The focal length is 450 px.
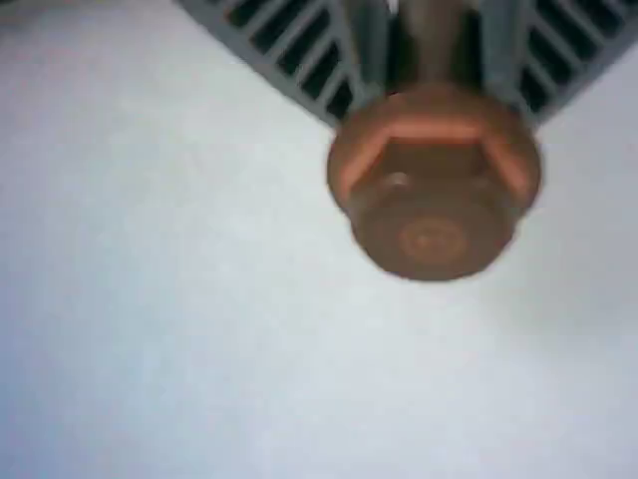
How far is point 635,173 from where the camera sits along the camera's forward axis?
0.459 feet

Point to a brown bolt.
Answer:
[434, 190]
